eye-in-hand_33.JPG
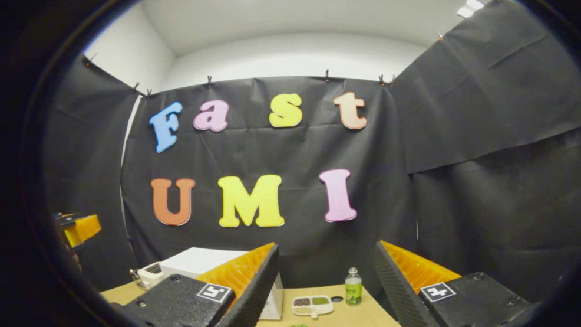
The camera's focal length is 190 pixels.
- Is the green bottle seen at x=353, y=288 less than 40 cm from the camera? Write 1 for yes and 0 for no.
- 0
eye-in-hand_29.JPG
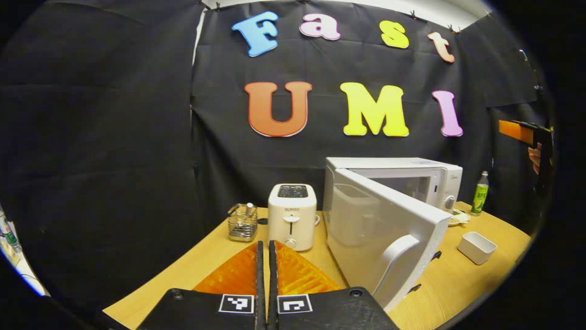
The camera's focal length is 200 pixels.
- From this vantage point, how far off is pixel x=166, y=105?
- 65.3 cm
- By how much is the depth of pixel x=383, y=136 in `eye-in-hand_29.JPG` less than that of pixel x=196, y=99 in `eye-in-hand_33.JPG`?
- 20.7 cm
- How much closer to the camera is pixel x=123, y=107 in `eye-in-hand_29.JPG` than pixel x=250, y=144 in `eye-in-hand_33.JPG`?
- 56.9 cm
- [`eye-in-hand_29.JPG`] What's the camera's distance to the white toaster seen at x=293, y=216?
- 45.9 cm
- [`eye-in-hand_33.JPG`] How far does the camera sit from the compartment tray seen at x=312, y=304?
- 53.4 cm
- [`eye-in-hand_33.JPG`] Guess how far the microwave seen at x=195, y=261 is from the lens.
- 56.1 cm
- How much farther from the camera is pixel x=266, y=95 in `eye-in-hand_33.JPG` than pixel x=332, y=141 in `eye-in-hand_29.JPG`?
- 24.4 cm
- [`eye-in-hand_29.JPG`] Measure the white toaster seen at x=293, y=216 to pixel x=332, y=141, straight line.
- 51.1 cm
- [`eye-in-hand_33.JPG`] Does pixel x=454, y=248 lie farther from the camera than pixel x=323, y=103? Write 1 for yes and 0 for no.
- 0
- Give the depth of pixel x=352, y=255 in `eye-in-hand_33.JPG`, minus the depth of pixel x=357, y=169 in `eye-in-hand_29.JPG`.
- 38.2 cm
